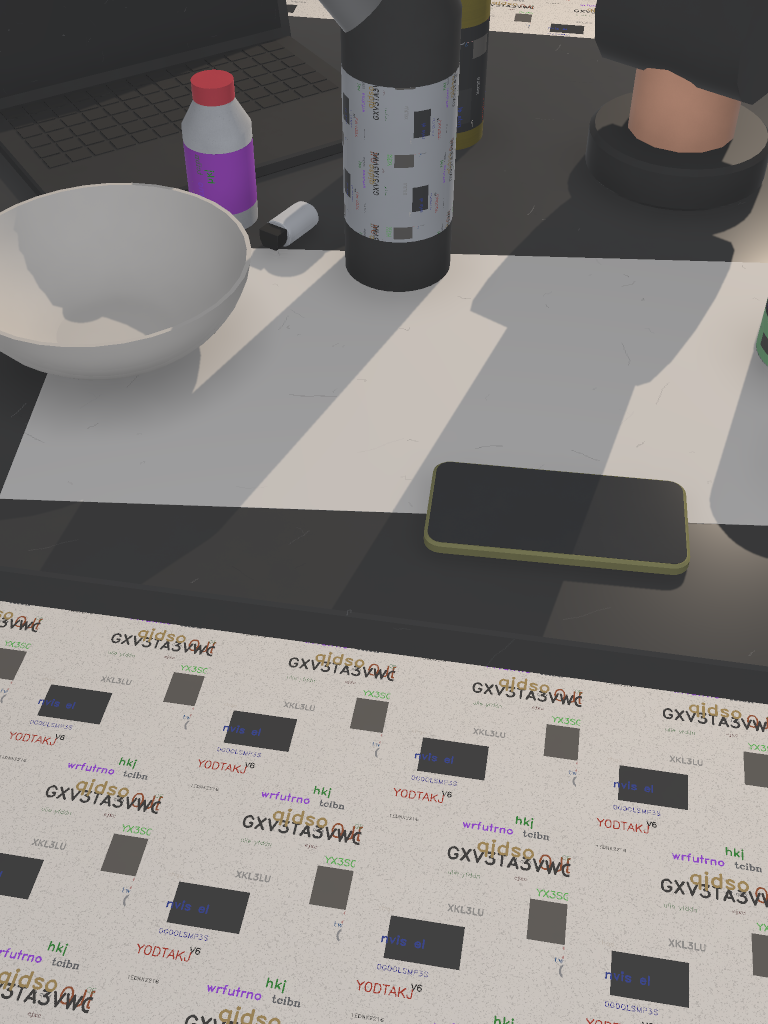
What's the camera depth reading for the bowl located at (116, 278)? 34.3 inches or so.
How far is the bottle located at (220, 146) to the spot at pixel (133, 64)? Roughly 10.5 inches in a straight line.
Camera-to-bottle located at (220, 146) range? 34.7 inches, roughly.
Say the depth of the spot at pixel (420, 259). 33.9 inches.
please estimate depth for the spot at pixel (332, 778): Looks like 58.9 inches.
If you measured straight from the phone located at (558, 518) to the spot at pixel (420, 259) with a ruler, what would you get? About 9.9 inches apart.
